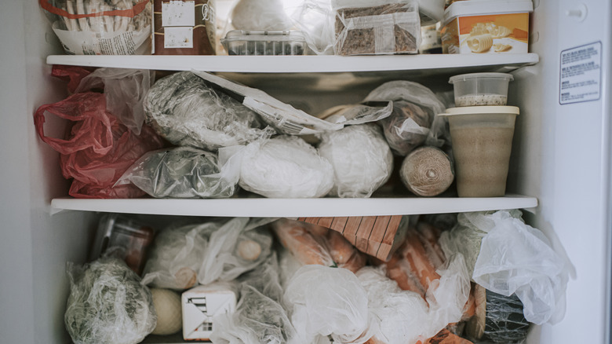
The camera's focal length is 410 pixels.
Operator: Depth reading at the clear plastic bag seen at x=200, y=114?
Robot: 21.6 inches.
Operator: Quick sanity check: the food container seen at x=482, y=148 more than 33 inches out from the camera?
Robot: No.
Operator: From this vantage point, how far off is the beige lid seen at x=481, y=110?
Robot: 21.0 inches.
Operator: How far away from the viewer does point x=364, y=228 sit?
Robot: 23.3 inches.
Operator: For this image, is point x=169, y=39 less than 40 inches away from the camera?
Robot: Yes.
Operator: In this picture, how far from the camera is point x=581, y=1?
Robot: 19.3 inches.
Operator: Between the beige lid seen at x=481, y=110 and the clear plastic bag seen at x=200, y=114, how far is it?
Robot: 14.5 inches.
